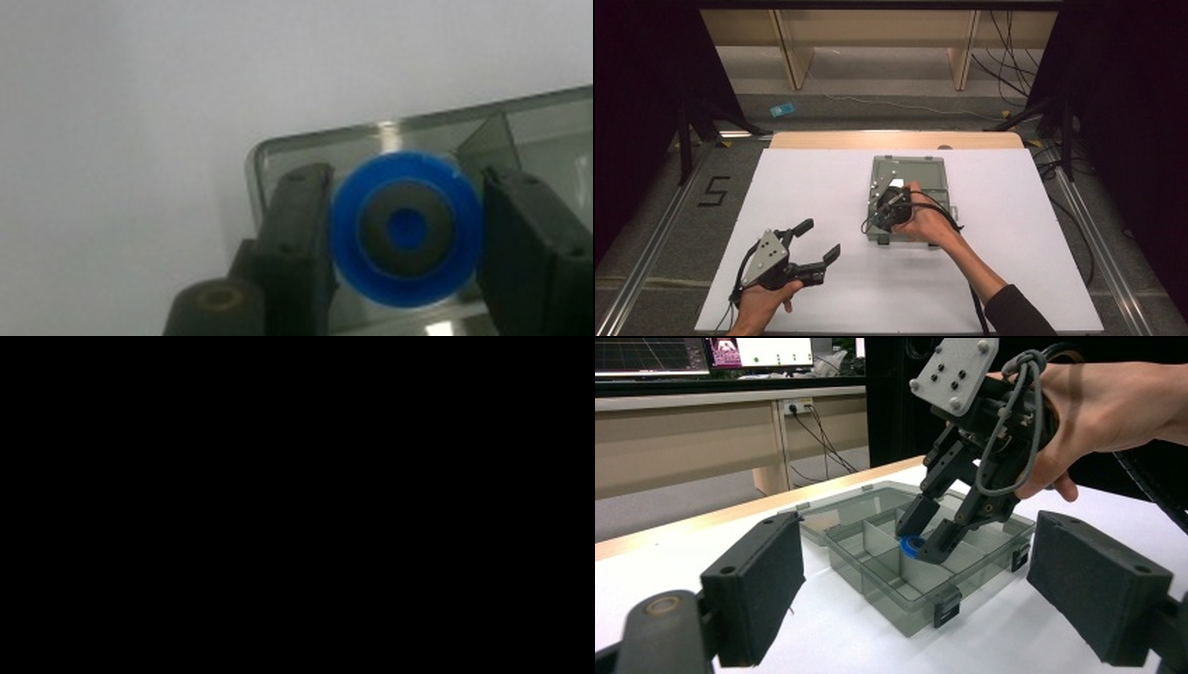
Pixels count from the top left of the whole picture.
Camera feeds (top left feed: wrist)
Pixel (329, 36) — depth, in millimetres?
approximately 188 mm
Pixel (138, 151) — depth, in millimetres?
approximately 174 mm
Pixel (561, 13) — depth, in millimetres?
approximately 195 mm
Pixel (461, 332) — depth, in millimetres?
approximately 163 mm
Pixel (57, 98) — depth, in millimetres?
approximately 178 mm
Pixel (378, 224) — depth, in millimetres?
approximately 86 mm
